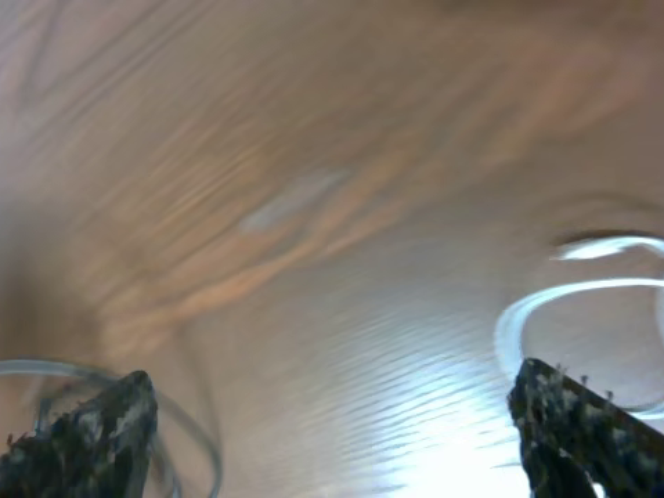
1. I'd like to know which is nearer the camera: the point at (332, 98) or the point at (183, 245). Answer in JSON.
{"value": "point at (332, 98)"}
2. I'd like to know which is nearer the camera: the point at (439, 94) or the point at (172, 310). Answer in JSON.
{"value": "point at (439, 94)"}
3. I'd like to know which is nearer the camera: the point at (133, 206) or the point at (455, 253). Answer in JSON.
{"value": "point at (455, 253)"}
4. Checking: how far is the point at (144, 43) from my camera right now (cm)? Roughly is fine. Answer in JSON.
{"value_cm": 33}
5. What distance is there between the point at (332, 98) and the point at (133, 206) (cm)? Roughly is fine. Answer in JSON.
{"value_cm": 18}
